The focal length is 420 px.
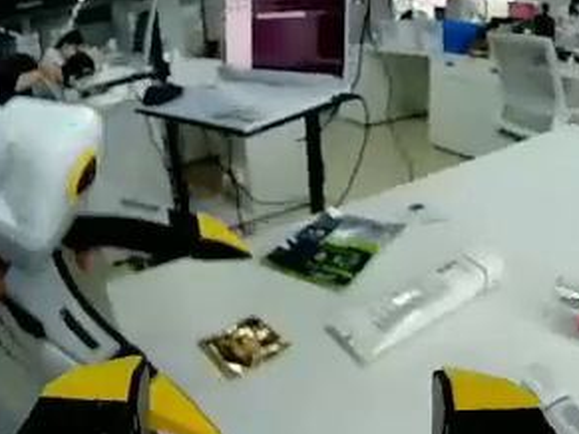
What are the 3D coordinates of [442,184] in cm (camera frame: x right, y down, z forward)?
(24.4, -4.9, 64.0)

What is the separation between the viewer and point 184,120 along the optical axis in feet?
2.138

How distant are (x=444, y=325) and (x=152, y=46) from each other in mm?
1415

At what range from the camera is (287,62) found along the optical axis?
76.1 centimetres

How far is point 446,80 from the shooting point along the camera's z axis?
2714mm

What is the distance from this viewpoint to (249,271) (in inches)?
18.10

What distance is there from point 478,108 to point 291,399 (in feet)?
8.861

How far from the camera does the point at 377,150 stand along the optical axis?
313.9 cm

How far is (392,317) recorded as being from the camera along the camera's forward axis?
0.350 metres

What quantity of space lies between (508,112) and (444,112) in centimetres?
96.2

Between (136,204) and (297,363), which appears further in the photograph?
(297,363)

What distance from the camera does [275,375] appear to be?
0.321 m

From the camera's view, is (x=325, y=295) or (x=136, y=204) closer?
(x=136, y=204)

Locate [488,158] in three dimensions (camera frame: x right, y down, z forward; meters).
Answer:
(0.383, -0.106, 0.741)

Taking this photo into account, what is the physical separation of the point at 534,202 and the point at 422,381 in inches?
15.69

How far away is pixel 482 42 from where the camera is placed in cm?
258.7

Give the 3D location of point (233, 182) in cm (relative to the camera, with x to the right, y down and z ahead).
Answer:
(-28.4, -17.6, 213.9)

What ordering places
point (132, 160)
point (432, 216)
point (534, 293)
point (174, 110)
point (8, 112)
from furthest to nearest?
1. point (132, 160)
2. point (174, 110)
3. point (432, 216)
4. point (534, 293)
5. point (8, 112)

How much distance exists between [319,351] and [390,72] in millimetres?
3681

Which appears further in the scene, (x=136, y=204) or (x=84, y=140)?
(x=136, y=204)

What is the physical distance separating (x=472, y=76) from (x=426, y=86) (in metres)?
1.302

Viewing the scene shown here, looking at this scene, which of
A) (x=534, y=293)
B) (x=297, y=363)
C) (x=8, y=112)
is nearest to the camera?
(x=8, y=112)

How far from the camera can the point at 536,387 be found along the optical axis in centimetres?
24.3
